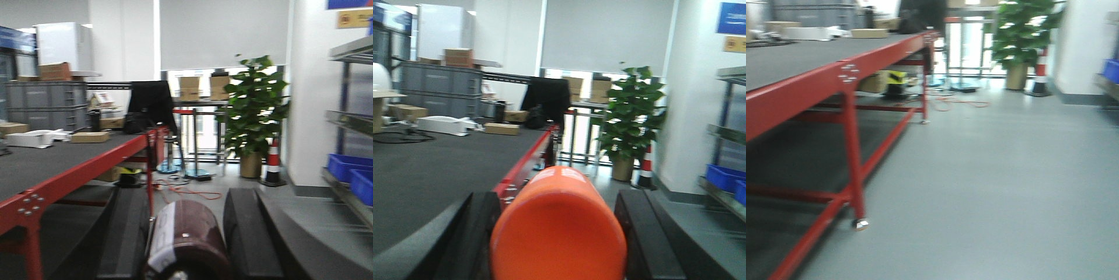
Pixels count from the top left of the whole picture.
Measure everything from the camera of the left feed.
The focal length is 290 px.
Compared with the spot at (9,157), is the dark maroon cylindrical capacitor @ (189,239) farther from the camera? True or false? false
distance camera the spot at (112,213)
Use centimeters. 9.3 cm or so.
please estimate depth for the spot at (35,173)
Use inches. Roughly 42.5 in.
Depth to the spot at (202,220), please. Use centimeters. About 9.9 cm from the camera.
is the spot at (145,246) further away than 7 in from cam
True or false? false
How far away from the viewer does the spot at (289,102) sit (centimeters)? Somewhere near 361.0 cm.
